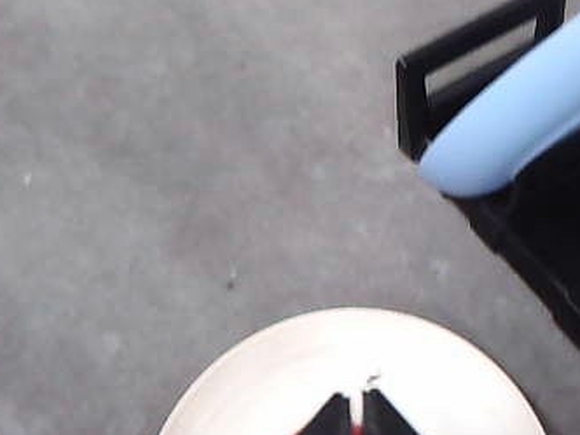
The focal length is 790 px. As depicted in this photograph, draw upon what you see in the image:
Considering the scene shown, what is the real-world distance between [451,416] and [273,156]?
0.211 metres

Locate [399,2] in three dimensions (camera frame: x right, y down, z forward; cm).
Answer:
(8.2, -16.2, 59.4)

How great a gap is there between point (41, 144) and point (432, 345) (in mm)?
306

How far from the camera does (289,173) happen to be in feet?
1.691

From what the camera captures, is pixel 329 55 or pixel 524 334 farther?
pixel 329 55

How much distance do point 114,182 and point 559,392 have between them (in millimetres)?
307

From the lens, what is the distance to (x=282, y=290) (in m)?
0.468

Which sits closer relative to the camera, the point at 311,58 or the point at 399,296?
the point at 399,296

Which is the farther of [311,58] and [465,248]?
[311,58]

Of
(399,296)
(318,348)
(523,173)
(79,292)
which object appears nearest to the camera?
(523,173)

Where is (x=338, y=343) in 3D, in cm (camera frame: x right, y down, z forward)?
(2.6, 6.8, 42.6)

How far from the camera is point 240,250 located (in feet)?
1.598

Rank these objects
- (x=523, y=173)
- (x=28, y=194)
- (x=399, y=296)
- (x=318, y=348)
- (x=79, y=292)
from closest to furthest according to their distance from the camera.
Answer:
(x=523, y=173), (x=318, y=348), (x=399, y=296), (x=79, y=292), (x=28, y=194)

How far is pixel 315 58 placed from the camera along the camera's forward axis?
0.572 meters

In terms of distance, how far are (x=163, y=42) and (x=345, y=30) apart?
5.32 inches

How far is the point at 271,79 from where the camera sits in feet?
1.852

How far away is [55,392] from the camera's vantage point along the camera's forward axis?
1.478ft

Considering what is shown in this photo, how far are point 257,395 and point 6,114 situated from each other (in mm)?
292

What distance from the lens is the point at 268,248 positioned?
0.485m

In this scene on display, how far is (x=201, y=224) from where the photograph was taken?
502mm

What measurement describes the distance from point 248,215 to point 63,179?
13.0 centimetres

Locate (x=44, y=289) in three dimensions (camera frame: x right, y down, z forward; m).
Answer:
(-0.147, 0.043, 0.490)

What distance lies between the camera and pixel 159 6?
0.622 m
